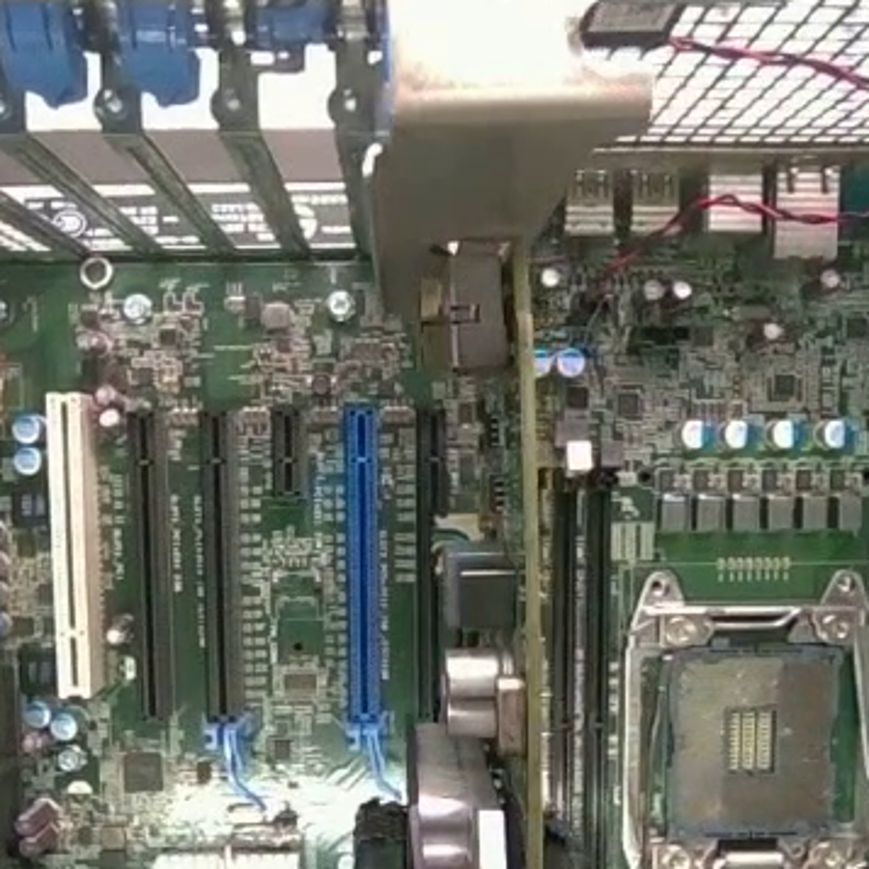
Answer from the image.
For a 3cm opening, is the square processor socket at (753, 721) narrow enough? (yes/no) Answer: No
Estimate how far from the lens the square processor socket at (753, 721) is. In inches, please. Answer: 11.3in
